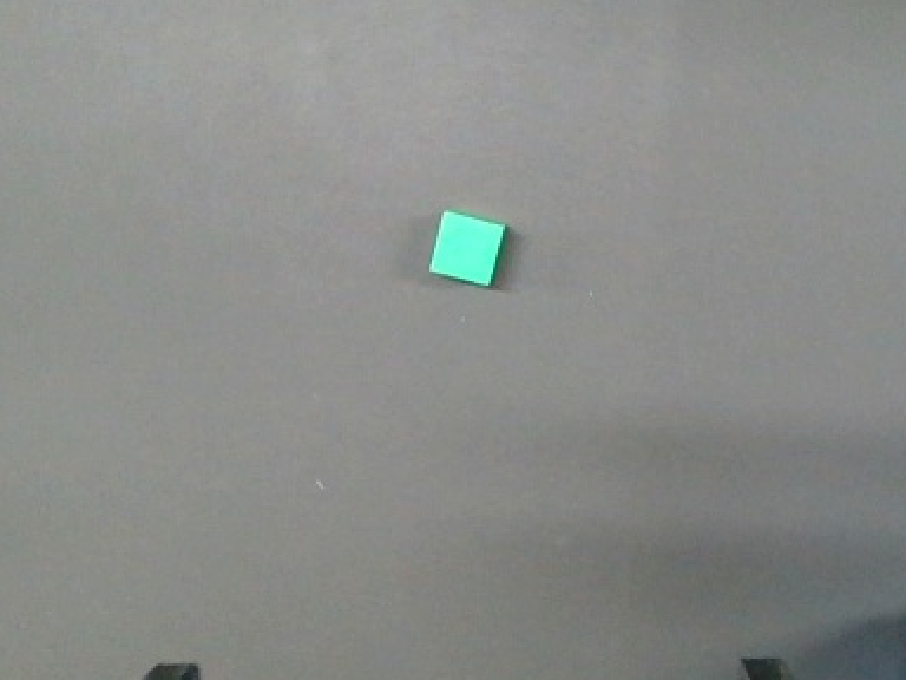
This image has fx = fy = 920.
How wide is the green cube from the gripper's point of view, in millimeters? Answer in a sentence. It measures about 37 mm.
